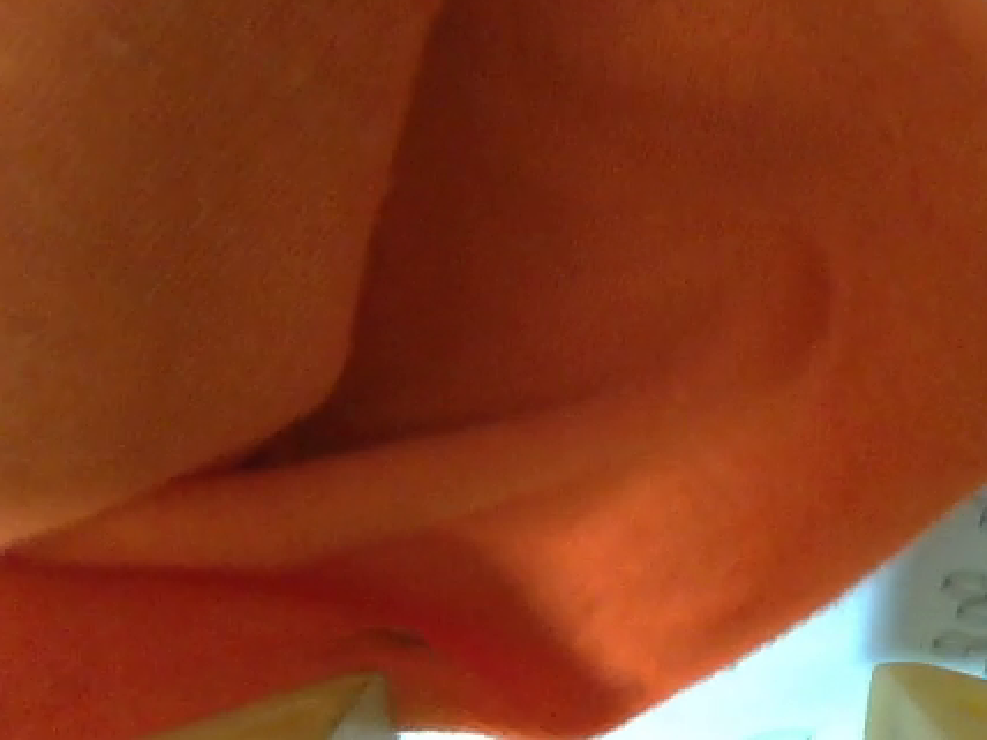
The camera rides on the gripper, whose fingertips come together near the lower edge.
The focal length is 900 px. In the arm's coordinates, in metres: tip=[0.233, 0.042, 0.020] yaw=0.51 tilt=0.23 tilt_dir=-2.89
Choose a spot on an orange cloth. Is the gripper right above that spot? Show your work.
Orange cloth: pixel (616, 238)
Spot straight below the gripper: (637, 687)
Offset right in the image ≈ -0.002 m
Offset up in the image ≈ 0.048 m
Image right, in the arm's axes = (cos(yaw), sin(yaw)) = (cos(0.51), sin(0.51)) = (0.873, 0.488)
Image up, in the arm's axes = (-sin(yaw), cos(yaw)) = (-0.488, 0.873)
Move = offset right × image right + offset up × image up = -0.002 × (0.873, 0.488) + 0.048 × (-0.488, 0.873) = (-0.025, 0.041) m
Goal = tip + move = (0.233, 0.042) + (-0.025, 0.041) = (0.208, 0.083) m
Length of the move = √((-0.025)² + 0.041²) = 0.048 m
Lined up (within 0.02 m)? 0.048 ≥ 0.02, so no
